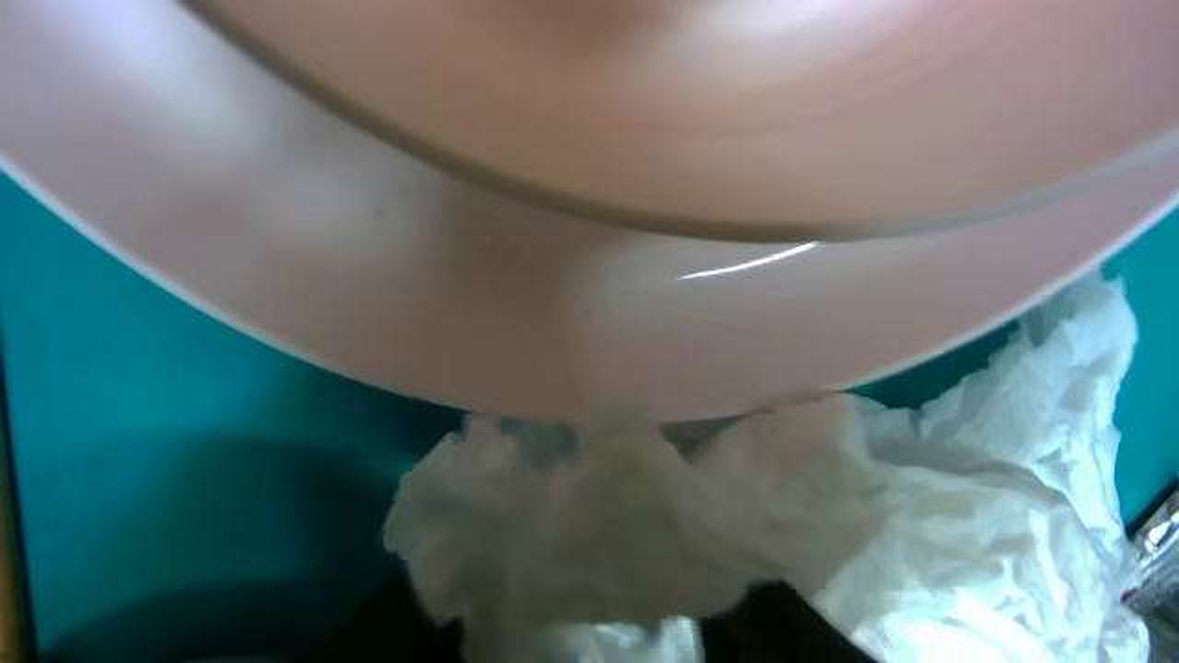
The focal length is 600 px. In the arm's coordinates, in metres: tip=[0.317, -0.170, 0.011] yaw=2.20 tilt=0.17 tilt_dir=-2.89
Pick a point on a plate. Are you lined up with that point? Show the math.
Plate: at (492, 306)
Going straight down, the gripper lands at: (585, 544)
Gap right in the image ≈ -0.013 m
Gap up in the image ≈ 0.039 m
Image right, in the arm's axes = (cos(yaw), sin(yaw)) = (cos(2.20), sin(2.20)) = (-0.589, 0.808)
Image up, in the arm's axes = (-sin(yaw), cos(yaw)) = (-0.808, -0.589)
Move = gap right * image right + gap up * image up = -0.013 * (-0.589, 0.808) + 0.039 * (-0.808, -0.589) = (-0.024, -0.033) m
Goal = tip + move = (0.317, -0.170) + (-0.024, -0.033) = (0.293, -0.203) m
Length of the move = sqrt((-0.024)^2 + (-0.033)^2) = 0.041 m
Lined up (within 0.02 m)? 0.041 >= 0.02, so no
